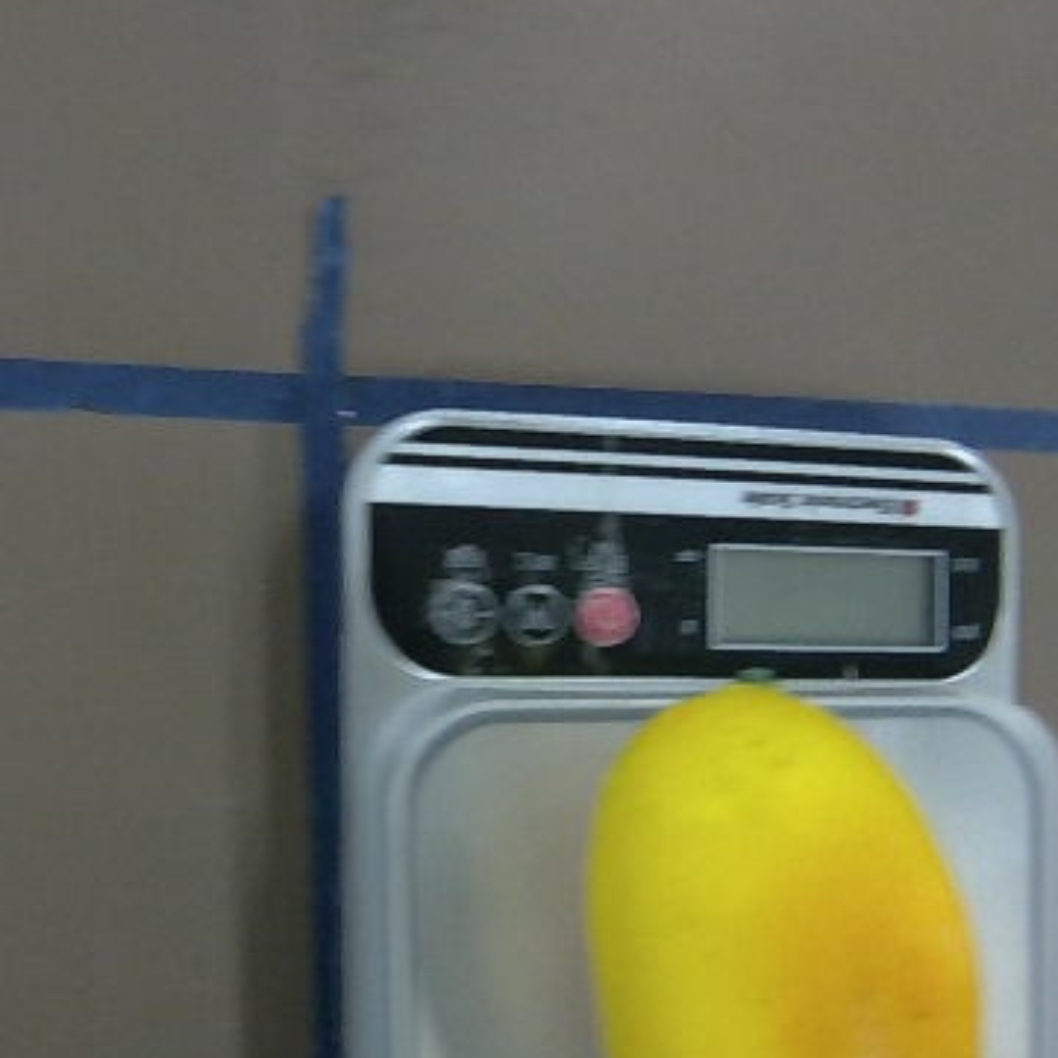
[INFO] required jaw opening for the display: 0.8 in.
